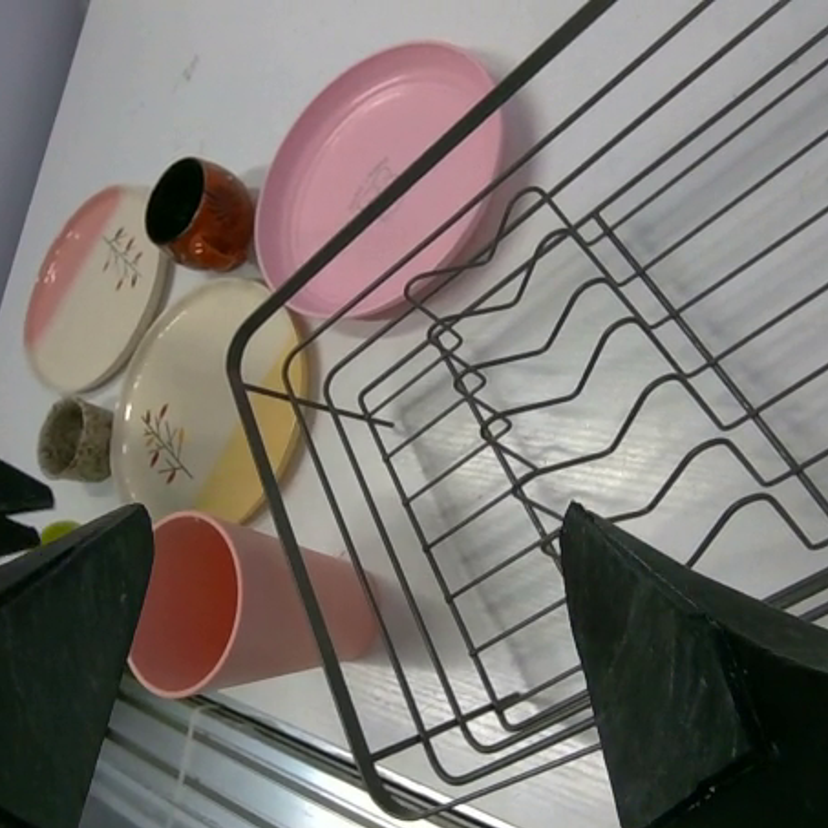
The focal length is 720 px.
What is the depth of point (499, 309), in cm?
42.1
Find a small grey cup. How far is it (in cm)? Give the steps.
Pixel: (77, 428)
Edges: (72, 479), (78, 396)
Size in pixels = √((78 - 72)² + (479 - 396)²) = 83 px
Physical size ≈ 7.1 cm
Distance from the camera = focal length · physical size / size in pixels = 720 · 7.1 / 83 = 61.6 cm
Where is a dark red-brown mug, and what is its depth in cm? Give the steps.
Pixel: (200, 214)
Edges: (189, 265), (214, 166)
Size in pixels = √((214 - 189)² + (265 - 166)²) = 102 px
Physical size ≈ 7.6 cm
Distance from the camera = focal length · physical size / size in pixels = 720 · 7.6 / 102 = 53.6 cm
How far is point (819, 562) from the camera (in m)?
0.300
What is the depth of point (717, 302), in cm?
34.9
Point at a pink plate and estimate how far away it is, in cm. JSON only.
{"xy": [377, 117], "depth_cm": 51.6}
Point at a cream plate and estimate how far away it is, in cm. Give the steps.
Pixel: (94, 306)
Edges: (49, 386), (147, 190)
Size in pixels = √((147 - 49)² + (386 - 190)²) = 219 px
Physical size ≈ 21.0 cm
Distance from the camera = focal length · physical size / size in pixels = 720 · 21.0 / 219 = 69.0 cm
